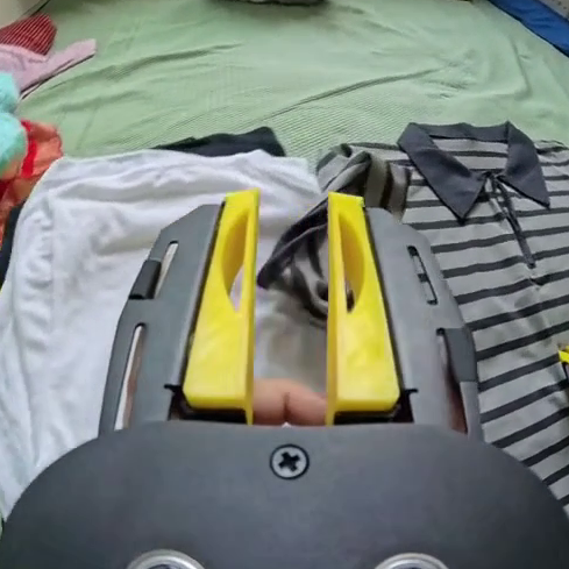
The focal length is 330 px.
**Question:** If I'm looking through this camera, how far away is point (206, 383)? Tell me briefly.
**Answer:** The distance between the lens and point (206, 383) is 70 mm.

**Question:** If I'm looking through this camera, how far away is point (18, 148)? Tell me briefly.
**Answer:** The distance between the lens and point (18, 148) is 328 mm.

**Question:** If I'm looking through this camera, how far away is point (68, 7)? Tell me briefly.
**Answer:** The distance between the lens and point (68, 7) is 695 mm.

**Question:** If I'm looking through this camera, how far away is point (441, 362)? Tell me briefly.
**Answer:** The distance between the lens and point (441, 362) is 72 mm.

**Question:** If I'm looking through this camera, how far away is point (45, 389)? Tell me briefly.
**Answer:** The distance between the lens and point (45, 389) is 175 mm.

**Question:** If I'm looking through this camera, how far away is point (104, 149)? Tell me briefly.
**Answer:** The distance between the lens and point (104, 149) is 429 mm.

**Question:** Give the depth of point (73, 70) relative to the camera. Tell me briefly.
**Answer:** Point (73, 70) sits 524 mm from the camera.

